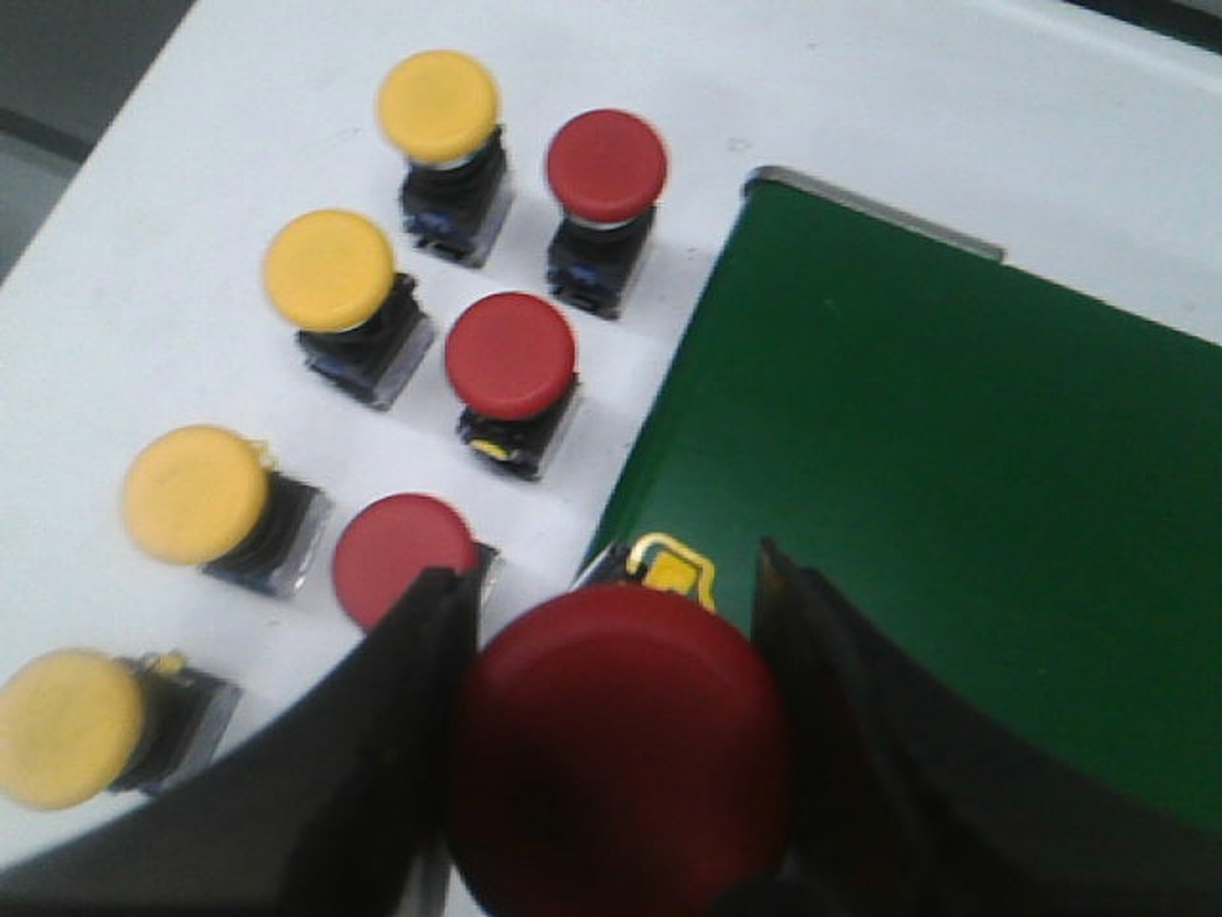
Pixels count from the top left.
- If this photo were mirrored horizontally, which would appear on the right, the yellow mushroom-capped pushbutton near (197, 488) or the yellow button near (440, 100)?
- The yellow mushroom-capped pushbutton.
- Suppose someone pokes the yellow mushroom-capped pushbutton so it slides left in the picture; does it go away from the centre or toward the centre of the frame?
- Away from the centre.
